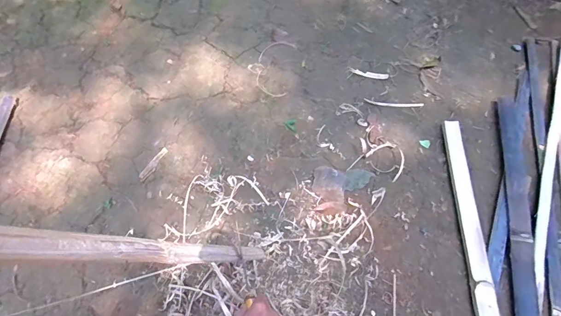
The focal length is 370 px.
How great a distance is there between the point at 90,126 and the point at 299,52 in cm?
61.3

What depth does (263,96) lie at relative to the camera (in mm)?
1002

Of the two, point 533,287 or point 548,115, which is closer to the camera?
point 533,287

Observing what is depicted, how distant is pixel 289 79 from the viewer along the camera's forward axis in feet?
3.422

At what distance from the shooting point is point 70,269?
2.403 feet

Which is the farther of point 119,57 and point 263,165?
point 119,57

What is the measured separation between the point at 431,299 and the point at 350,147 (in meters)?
0.388

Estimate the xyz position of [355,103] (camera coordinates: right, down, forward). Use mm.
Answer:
(207, -149, 1007)

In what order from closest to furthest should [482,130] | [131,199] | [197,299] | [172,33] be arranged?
[197,299] < [131,199] < [482,130] < [172,33]

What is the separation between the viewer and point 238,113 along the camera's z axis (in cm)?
96.5

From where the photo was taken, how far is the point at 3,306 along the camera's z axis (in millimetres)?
691

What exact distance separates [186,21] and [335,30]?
466 mm

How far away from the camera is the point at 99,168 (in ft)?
2.840

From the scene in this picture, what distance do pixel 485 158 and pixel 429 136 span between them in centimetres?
14.7

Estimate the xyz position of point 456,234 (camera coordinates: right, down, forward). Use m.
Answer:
(0.399, 0.173, 0.830)

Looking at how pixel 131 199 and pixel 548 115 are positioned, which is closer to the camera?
pixel 131 199

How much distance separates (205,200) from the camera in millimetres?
819

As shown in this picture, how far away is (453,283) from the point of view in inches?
30.47

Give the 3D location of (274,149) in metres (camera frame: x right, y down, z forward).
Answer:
(-0.014, -0.020, 0.919)

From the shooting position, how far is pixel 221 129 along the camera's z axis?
3.069 ft

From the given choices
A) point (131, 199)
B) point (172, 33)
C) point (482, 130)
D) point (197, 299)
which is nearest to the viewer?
point (197, 299)

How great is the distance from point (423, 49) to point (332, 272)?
0.757 m

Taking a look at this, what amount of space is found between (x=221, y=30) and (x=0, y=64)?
2.021 ft
